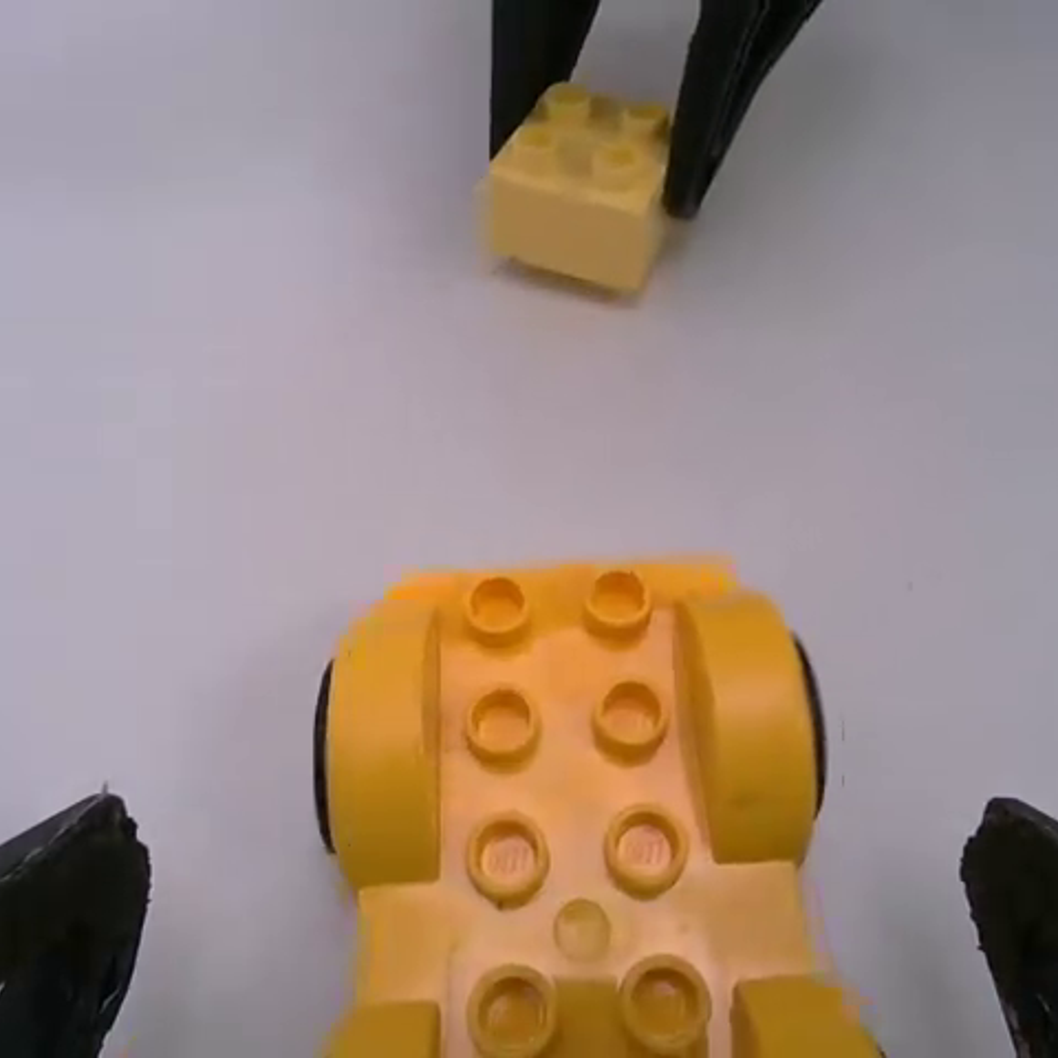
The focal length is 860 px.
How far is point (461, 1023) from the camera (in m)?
0.09
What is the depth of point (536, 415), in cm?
16.2
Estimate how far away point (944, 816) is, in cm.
12.3
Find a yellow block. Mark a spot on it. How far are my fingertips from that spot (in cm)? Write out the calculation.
Where the fingertips would meet: at (547, 849), depth ~ 9.5 cm
Yellow block: at (576, 177), depth ~ 16.1 cm
Ahead = object depth - fingertip depth = 16.1 - 9.5 = 6.6 cm
Right of the fingertips ~ 0.6 cm
Down from the fingertips ~ -10.2 cm
Total distance = sqrt(ahead**2 + right**2 + down**2) = sqrt(6.6**2 + 0.6**2 + (-10.2)**2) = 12.2 cm
